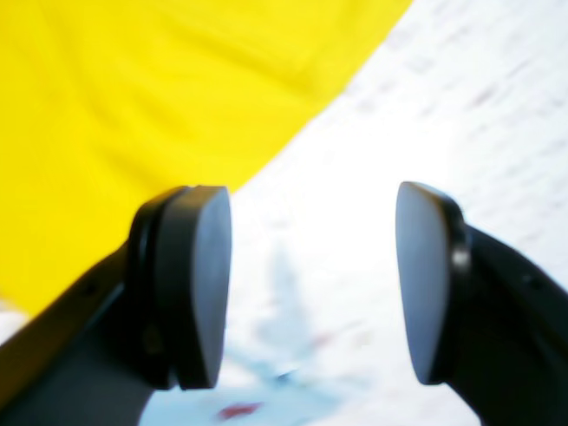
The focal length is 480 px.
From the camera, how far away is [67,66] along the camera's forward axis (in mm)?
242

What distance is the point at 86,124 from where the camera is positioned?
240 mm

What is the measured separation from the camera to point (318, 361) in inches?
10.25

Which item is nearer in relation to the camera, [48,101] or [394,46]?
[48,101]

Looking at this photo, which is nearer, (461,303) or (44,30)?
(461,303)

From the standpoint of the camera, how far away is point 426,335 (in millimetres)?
94

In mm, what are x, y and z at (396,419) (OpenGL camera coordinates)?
(66, -121, -271)

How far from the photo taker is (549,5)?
1.312 feet

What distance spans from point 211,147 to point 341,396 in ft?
0.510

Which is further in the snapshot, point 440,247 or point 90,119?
point 90,119

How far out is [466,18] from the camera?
358 millimetres

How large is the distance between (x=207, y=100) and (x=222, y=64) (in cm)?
2.4

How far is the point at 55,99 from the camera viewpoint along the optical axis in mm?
237

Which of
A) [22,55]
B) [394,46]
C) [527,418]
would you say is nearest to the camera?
[527,418]

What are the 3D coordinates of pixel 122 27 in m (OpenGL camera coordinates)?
(-0.084, 0.097, -0.257)

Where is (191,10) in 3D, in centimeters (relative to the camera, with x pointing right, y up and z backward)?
(-5.2, 11.4, -27.4)

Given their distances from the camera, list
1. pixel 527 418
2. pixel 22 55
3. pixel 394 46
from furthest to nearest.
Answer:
pixel 394 46, pixel 22 55, pixel 527 418

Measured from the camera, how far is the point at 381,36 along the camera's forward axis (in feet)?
1.058

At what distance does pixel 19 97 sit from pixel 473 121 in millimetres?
286

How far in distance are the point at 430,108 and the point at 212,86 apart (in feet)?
0.502

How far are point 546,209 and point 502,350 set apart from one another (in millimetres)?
326

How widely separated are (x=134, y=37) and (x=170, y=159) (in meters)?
0.068

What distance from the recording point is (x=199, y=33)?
0.274 m
